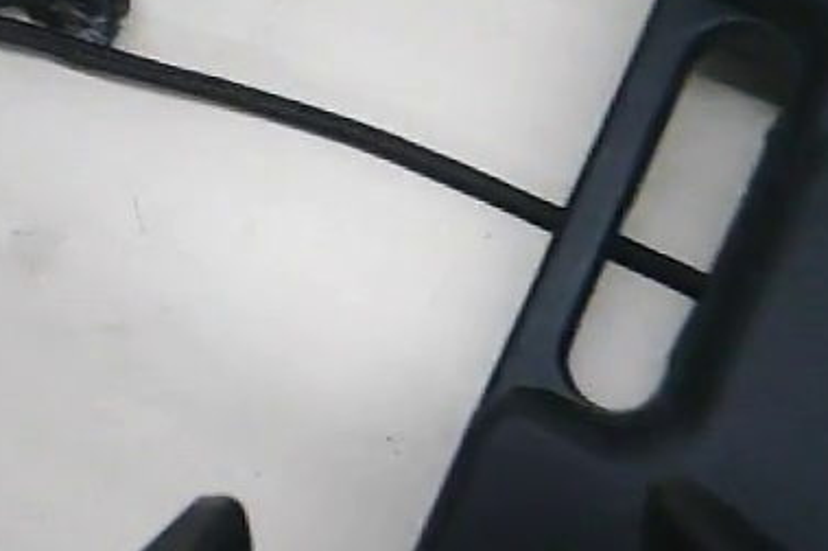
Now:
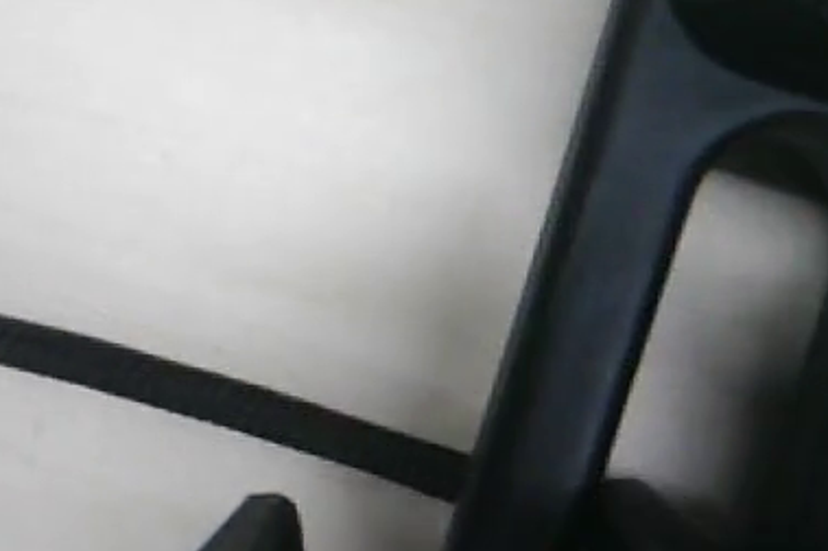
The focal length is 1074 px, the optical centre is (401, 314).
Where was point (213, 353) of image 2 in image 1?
[465, 156]
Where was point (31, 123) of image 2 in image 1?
[391, 33]
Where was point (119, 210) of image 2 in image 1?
[428, 80]
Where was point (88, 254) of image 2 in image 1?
[409, 100]
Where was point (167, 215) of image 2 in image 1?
[452, 84]
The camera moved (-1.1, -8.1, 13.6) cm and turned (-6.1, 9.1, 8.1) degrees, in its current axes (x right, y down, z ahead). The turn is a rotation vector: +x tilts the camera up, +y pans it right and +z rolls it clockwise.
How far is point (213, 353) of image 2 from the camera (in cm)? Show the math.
In image 1: (465, 156)
Lens distortion: small
Corrected for the turn = (465, 156) rotated by (6.1, -9.1, -8.1) degrees = (262, 40)
Parallax in y = 40 - 353 = -313 px
Pixels from centre = 40 - 314 = -274 px
Depth = (focal length * move down - pixels from centre * move ahead) / parallax = (1074 * (-8.1) - (-274) * 13.6) / (-313) = (-8699.4 - (-3726.4)) / (-313) = -4973 / (-313) = 15.9 cm
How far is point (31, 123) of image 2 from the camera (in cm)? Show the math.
In image 1: (391, 33)
Lens distortion: small
Corrected for the turn = (391, 33) rotated by (6.1, -9.1, -8.1) degrees = (165, -82)
Parallax in y = -82 - 123 = -205 px
Pixels from centre = -82 - 314 = -396 px
Depth = (focal length * move down - pixels from centre * move ahead) / parallax = (1074 * (-8.1) - (-396) * 13.6) / (-205) = (-8699.4 - (-5385.6)) / (-205) = -3313.8 / (-205) = 16.2 cm
